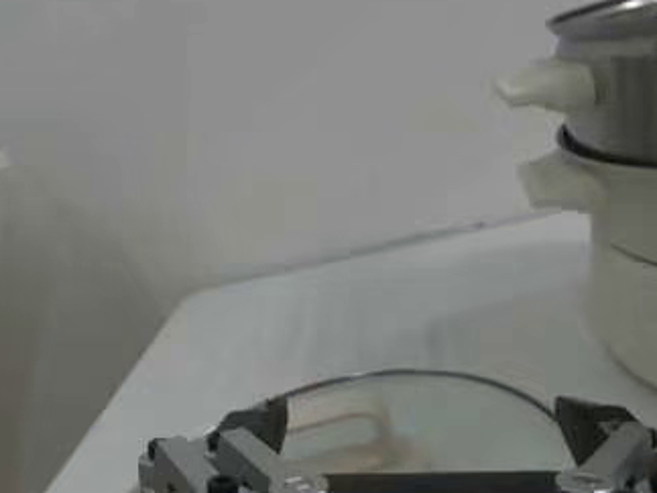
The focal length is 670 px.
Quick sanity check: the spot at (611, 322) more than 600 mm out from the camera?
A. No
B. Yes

A. No

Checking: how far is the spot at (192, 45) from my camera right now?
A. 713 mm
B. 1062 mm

A. 713 mm

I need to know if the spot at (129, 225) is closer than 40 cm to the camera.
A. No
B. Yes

A. No

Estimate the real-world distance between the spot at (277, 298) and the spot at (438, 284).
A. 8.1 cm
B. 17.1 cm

B. 17.1 cm

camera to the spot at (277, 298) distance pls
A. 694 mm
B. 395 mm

A. 694 mm

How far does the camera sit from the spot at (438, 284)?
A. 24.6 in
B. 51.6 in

A. 24.6 in

